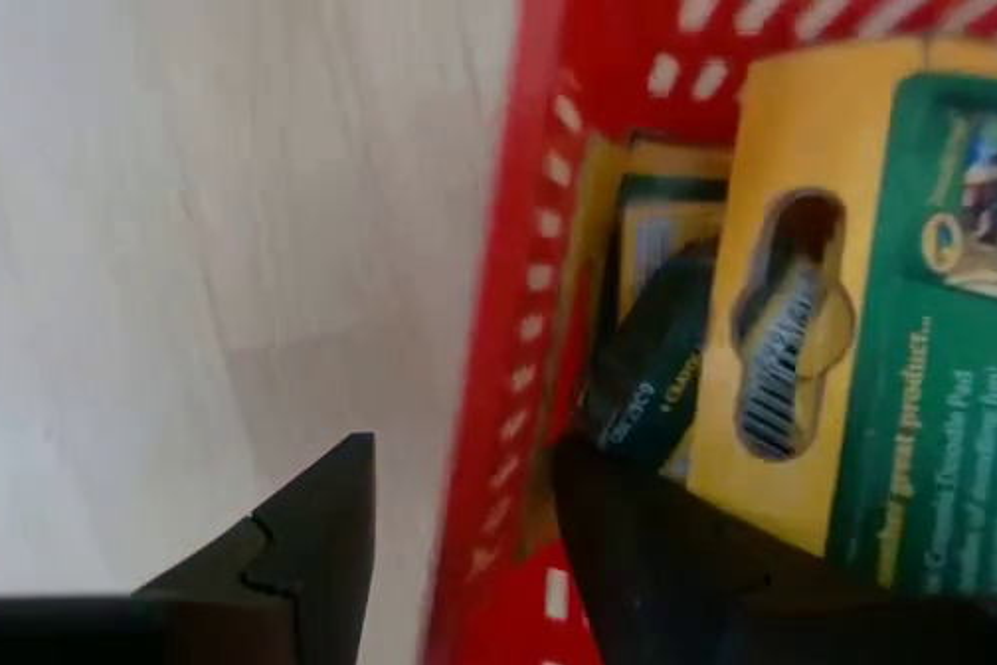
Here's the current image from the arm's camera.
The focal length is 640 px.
Depth reading at the yellow-and-green cardboard crayon box at pixel 871,428? 72mm
According to the camera on the gripper, do we move up or down to point at the yellow-and-green cardboard crayon box at pixel 871,428? up
Find the left/right offset of the yellow-and-green cardboard crayon box at pixel 871,428 relative to the tips of the gripper. right: 41mm
